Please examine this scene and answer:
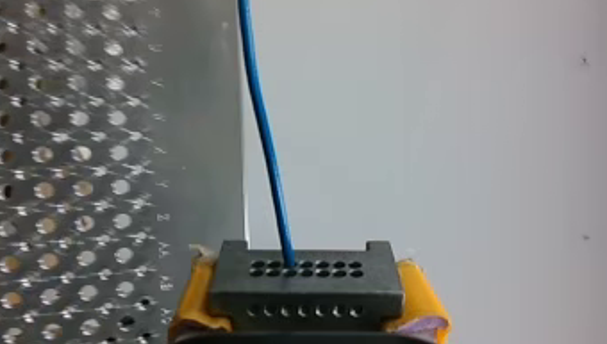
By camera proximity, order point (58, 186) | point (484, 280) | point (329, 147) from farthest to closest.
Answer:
1. point (484, 280)
2. point (329, 147)
3. point (58, 186)

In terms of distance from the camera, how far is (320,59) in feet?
1.139

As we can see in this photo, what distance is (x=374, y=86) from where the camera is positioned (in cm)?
35.7

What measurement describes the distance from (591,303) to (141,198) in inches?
13.21

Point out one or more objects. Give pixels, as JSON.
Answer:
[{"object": "blue cable", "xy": [265, 127]}, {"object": "black connector", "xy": [304, 289]}]

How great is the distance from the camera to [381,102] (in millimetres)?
358

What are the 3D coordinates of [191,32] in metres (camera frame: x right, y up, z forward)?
(-0.066, 0.083, 0.324)

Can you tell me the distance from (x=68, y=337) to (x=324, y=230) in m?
0.163

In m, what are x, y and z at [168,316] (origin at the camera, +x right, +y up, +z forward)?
(-0.080, -0.086, 0.317)

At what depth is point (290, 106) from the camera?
1.121 ft

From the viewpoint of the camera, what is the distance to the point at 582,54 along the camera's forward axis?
0.402 metres

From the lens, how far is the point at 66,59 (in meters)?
0.305

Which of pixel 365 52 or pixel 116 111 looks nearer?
pixel 116 111

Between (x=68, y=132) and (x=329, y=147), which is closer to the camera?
(x=68, y=132)

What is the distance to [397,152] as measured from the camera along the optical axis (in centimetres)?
36.1

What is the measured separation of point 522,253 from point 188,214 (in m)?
0.239

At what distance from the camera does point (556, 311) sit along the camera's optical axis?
395mm

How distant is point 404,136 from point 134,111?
173mm
